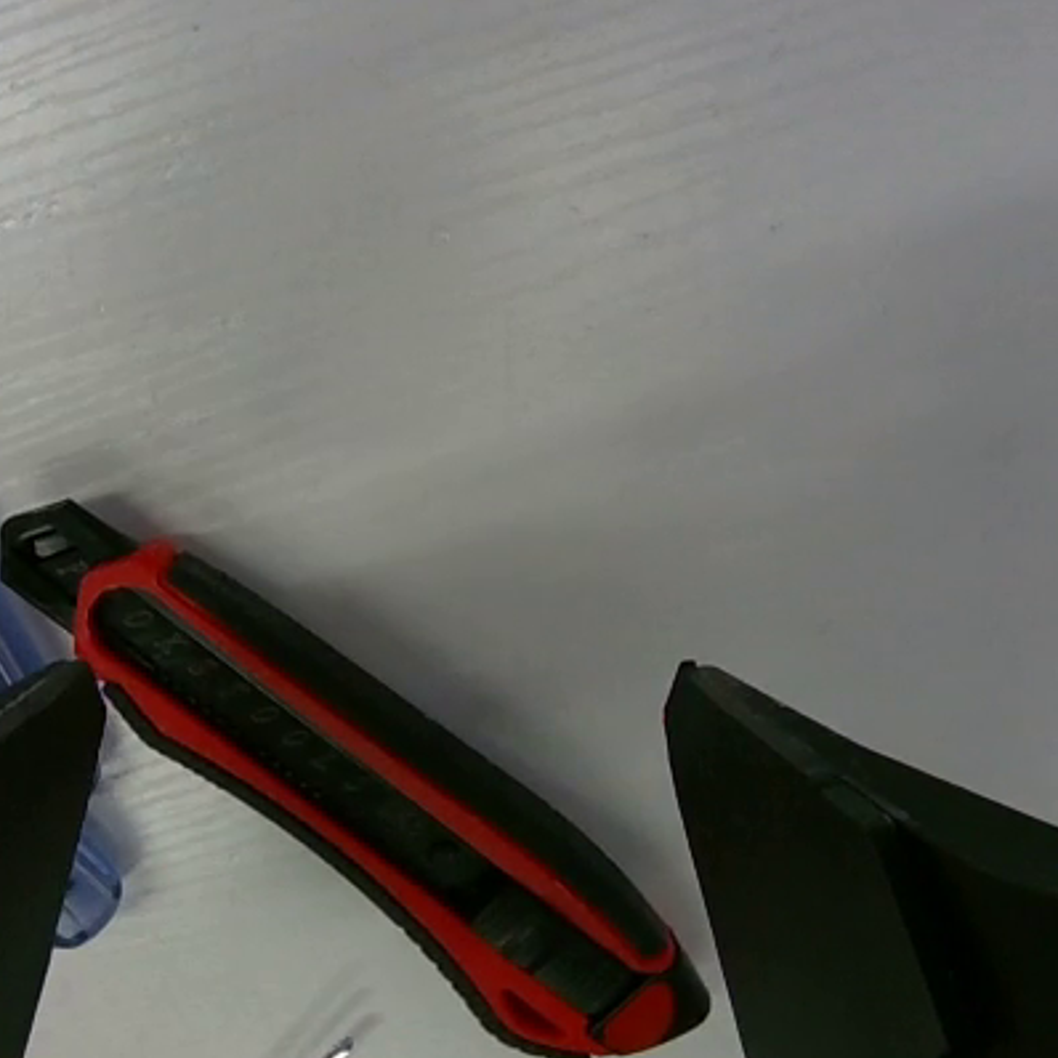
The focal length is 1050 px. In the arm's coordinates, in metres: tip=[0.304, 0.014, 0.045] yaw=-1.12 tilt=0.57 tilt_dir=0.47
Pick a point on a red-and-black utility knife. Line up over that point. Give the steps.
Red-and-black utility knife: at (559, 955)
Spot straight below the gripper: (382, 586)
Gap right in the picture ≈ 0.033 m
Gap up in the picture ≈ -0.067 m
Picture right, in the arm's axes = (cos(yaw), sin(yaw)) = (cos(-1.12), sin(-1.12)) = (0.436, -0.900)
Picture up, in the arm's axes = (-sin(yaw), cos(yaw)) = (0.900, 0.436)
Move = gap right * picture right + gap up * picture up = 0.033 * (0.436, -0.900) + (-0.067) * (0.900, 0.436) = (-0.046, -0.059) m
Goal = tip + move = (0.304, 0.014) + (-0.046, -0.059) = (0.258, -0.045) m
Length of the move = sqrt((-0.046)^2 + (-0.059)^2) = 0.075 m
Lined up before moving (within 0.02 m)? 0.075 >= 0.02, so no
